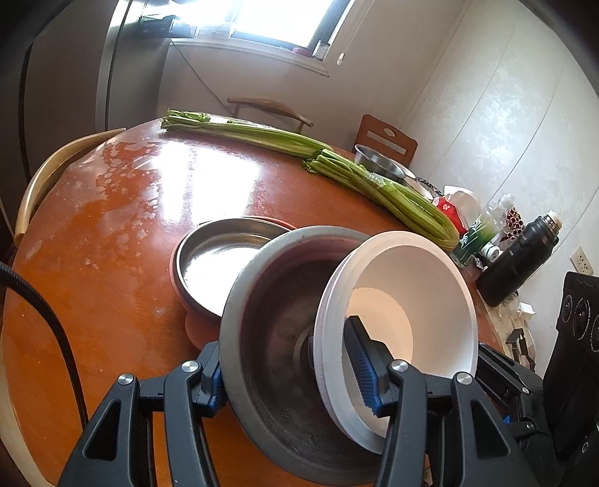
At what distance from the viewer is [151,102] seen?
79.3 cm

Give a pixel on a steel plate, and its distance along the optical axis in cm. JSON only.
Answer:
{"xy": [221, 258], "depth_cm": 21.7}

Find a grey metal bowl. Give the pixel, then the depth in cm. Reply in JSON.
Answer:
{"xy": [277, 299], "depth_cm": 11.2}

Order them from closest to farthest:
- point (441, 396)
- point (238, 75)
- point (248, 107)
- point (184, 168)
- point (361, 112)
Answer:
point (441, 396) → point (184, 168) → point (238, 75) → point (248, 107) → point (361, 112)

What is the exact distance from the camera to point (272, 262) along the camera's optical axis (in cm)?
10.3

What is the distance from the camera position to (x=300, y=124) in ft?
3.656

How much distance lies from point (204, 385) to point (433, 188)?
891 millimetres

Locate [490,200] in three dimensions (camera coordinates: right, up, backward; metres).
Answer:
(0.883, 0.280, -0.747)

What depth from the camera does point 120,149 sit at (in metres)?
0.303

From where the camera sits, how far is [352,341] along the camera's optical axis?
0.099 metres

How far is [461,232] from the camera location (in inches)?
19.07

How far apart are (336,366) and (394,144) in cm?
144.0

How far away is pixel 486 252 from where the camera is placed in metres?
0.544

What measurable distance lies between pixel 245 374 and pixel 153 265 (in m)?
0.181

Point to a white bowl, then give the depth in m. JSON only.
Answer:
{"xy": [407, 284], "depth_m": 0.124}

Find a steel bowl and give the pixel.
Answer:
(378, 165)

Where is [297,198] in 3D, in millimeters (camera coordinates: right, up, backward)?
(1, 108, -382)

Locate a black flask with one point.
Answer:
(520, 255)

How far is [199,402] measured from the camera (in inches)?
2.40

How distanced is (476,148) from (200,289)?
50.71 inches

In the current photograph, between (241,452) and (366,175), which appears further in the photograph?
(366,175)

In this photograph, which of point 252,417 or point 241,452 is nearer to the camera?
point 252,417

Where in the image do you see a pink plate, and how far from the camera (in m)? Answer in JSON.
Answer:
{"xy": [195, 330], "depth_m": 0.154}
